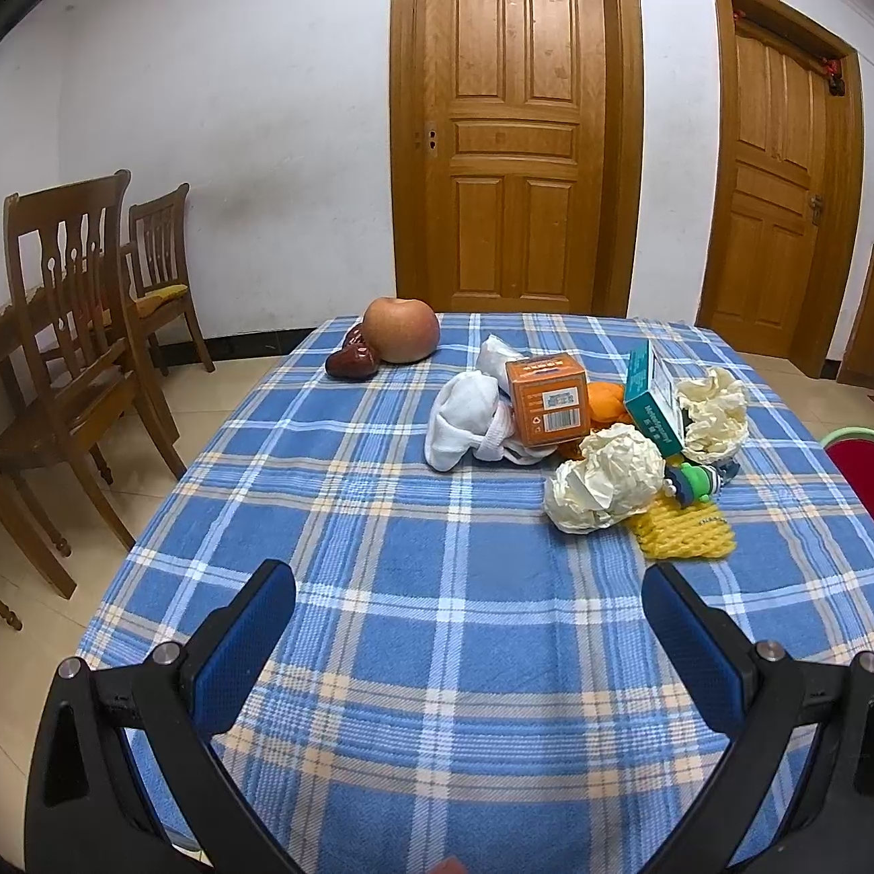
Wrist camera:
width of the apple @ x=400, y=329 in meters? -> It's about 0.074 metres across.
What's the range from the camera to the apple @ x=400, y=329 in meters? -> Looks like 0.366 metres.
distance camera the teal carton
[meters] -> Close to 0.228 metres.
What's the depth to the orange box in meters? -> 0.234 metres.
